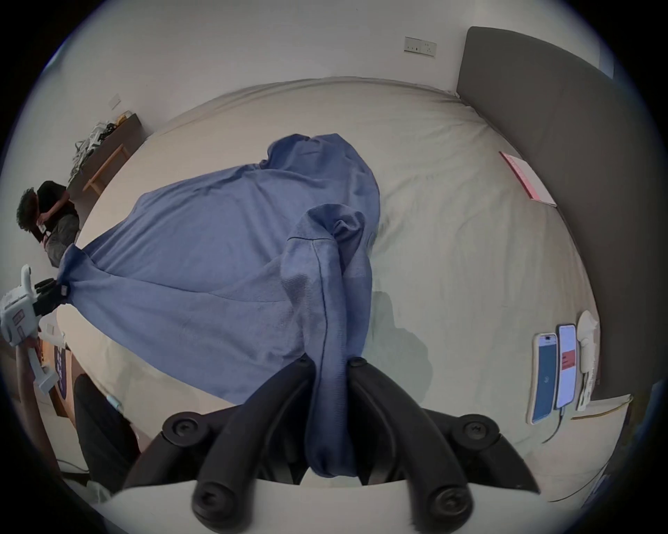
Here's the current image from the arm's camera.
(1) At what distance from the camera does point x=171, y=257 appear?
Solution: ~0.272 meters.
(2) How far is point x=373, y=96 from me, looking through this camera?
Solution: ~0.575 meters.
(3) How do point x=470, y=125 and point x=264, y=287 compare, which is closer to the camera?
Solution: Point x=264, y=287.
